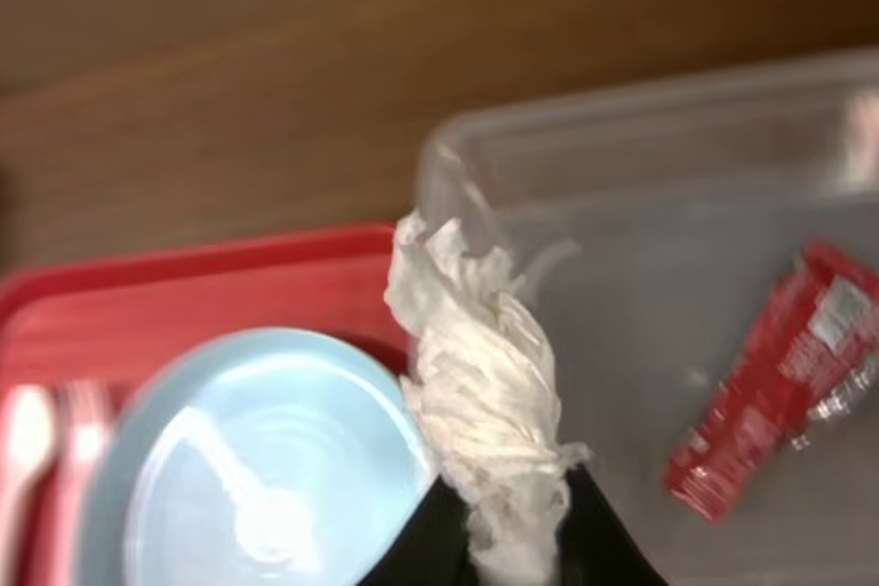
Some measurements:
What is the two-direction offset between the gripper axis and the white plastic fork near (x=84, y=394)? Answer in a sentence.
In gripper coordinates, pointing the fingers straight at the white plastic fork near (x=84, y=394) calls for a shift of 23.4 centimetres left and 13.4 centimetres down.
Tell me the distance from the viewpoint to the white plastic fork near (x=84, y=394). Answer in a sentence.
In this image, the depth of the white plastic fork near (x=84, y=394) is roughly 32.3 centimetres.
